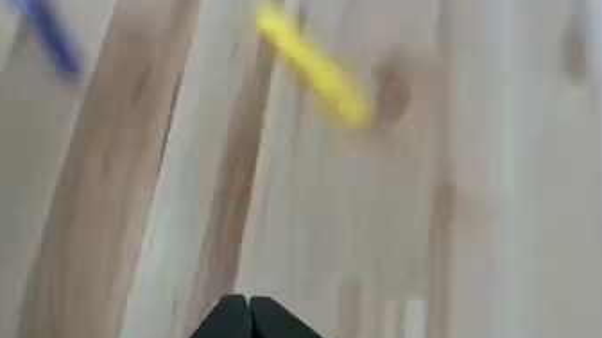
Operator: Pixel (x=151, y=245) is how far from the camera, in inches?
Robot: ~9.7 in
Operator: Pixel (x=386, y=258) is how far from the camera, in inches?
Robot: ~10.8 in
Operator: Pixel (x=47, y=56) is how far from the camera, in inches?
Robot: ~10.8 in
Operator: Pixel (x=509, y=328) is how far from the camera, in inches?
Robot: ~10.8 in
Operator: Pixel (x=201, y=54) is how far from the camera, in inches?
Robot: ~11.8 in
